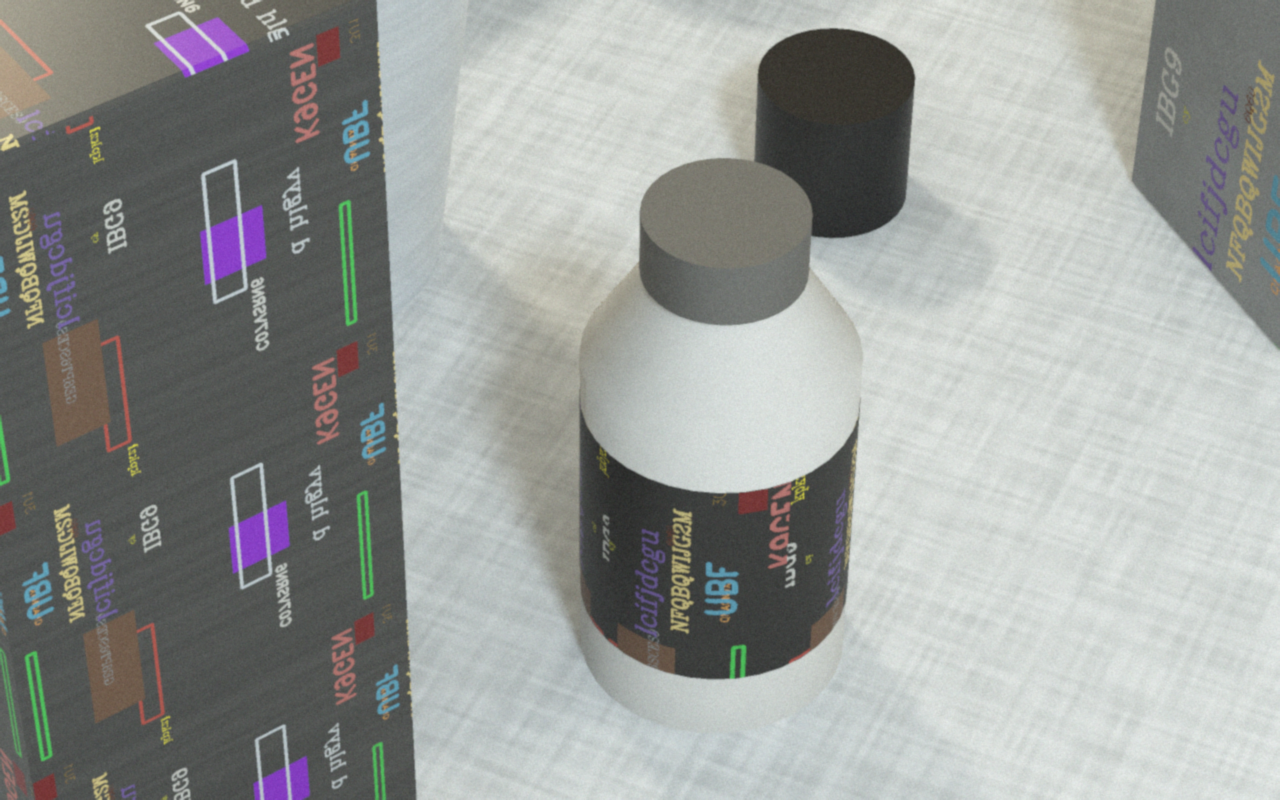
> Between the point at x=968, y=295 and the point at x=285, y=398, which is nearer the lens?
point at x=285, y=398
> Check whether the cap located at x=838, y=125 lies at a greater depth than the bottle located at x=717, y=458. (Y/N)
Y
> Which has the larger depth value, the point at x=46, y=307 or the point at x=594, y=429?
point at x=594, y=429
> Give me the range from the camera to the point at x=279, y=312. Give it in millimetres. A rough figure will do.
555
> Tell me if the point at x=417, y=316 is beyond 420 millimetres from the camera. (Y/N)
Y
